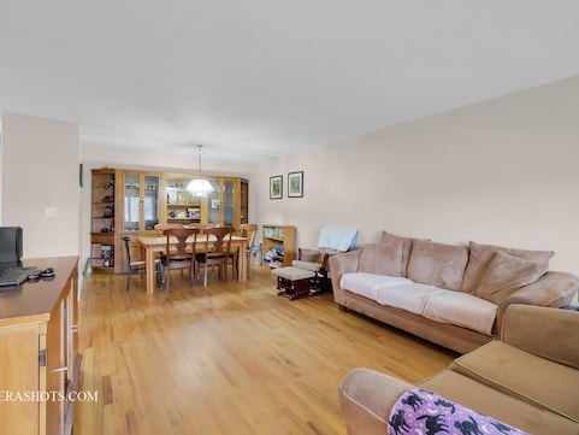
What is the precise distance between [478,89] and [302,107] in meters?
1.62

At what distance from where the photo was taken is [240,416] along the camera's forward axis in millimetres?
1645

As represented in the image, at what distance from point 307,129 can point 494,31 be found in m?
2.35

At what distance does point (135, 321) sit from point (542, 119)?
4266 millimetres

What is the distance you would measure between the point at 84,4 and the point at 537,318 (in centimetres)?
294

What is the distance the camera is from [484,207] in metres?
2.95

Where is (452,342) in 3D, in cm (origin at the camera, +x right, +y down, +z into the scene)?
(130, 101, 237)

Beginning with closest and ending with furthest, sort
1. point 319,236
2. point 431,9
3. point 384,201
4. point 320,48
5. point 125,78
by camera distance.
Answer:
point 431,9, point 320,48, point 125,78, point 384,201, point 319,236

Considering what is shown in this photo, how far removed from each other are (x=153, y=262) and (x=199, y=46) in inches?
119

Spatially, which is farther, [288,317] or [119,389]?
[288,317]

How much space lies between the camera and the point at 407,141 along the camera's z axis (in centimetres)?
363

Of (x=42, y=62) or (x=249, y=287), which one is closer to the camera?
(x=42, y=62)

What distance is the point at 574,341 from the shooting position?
1.44m

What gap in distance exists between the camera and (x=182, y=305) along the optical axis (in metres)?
3.45

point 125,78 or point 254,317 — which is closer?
point 125,78

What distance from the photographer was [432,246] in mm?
3145

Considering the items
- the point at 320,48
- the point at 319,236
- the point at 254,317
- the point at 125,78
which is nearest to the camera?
the point at 320,48

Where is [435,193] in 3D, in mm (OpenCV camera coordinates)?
(1645, -272, 3348)

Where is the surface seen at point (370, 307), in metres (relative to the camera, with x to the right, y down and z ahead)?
(0.82, 0.93, 3.01)

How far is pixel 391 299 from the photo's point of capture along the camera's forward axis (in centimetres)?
274

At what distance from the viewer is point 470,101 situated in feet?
9.77

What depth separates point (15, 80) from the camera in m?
2.36

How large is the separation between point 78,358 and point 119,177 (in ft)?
13.1
